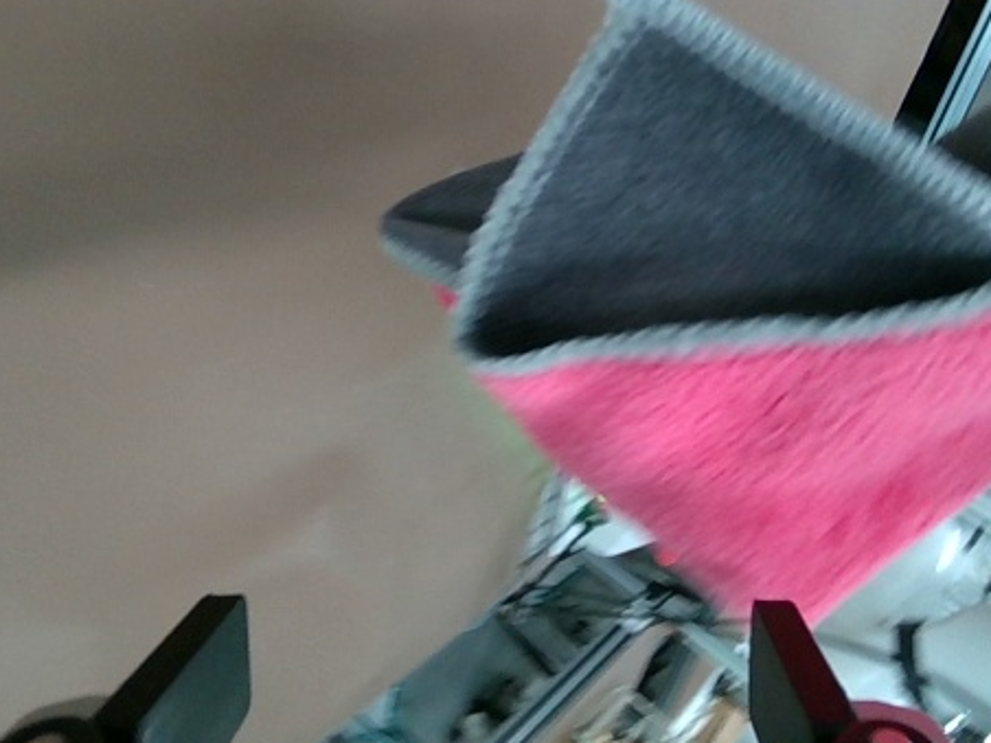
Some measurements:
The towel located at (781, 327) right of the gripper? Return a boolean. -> true
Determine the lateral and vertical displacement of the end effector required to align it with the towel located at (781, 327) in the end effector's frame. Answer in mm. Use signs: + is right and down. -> 64, -51
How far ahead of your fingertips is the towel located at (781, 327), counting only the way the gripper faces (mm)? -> 44
